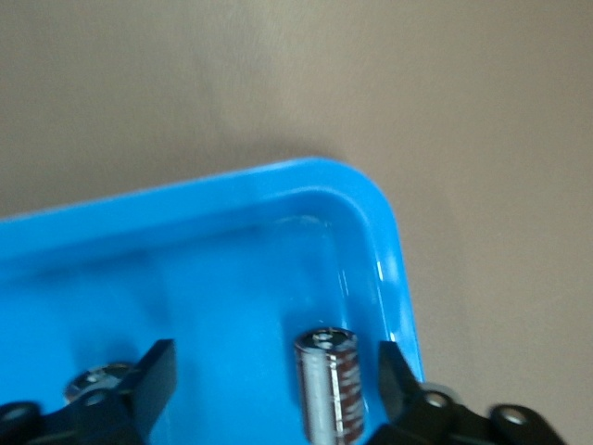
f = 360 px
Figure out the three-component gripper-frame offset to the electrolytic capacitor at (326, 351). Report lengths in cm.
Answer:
Right 2.2 centimeters / up 0.8 centimeters / back 0.7 centimeters.
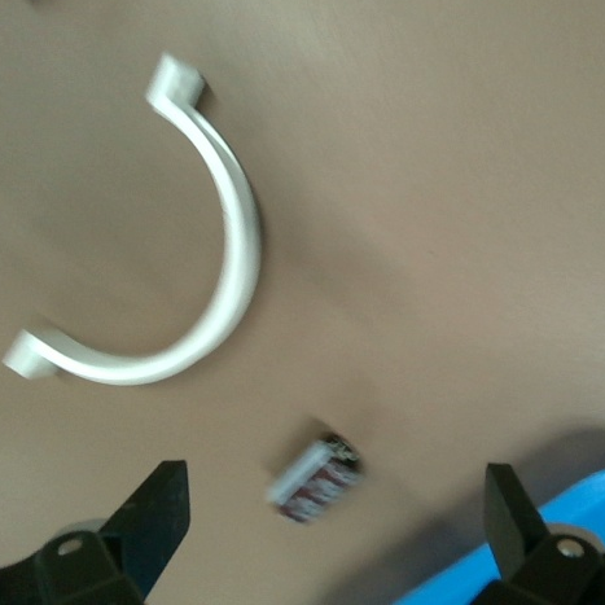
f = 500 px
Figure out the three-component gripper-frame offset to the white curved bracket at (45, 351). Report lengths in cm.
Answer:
Left 17.3 centimeters / up 2.2 centimeters / forward 12.1 centimeters.
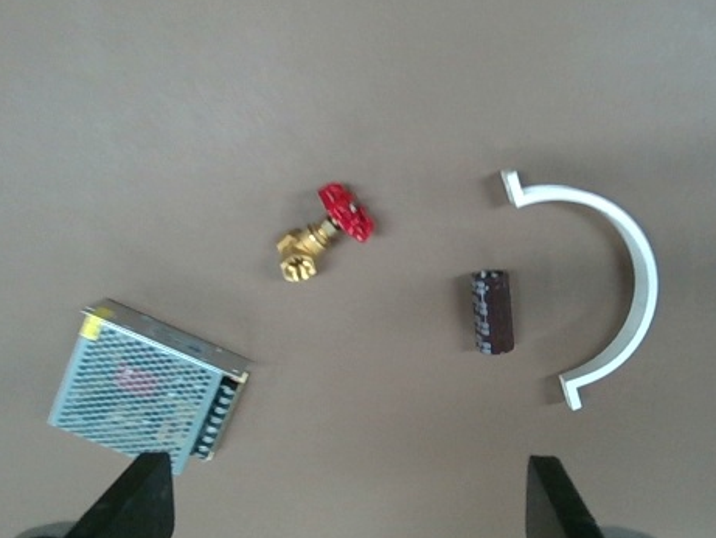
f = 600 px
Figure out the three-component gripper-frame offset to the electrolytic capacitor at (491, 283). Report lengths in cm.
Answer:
Right 8.9 centimeters / up 1.8 centimeters / forward 29.7 centimeters.
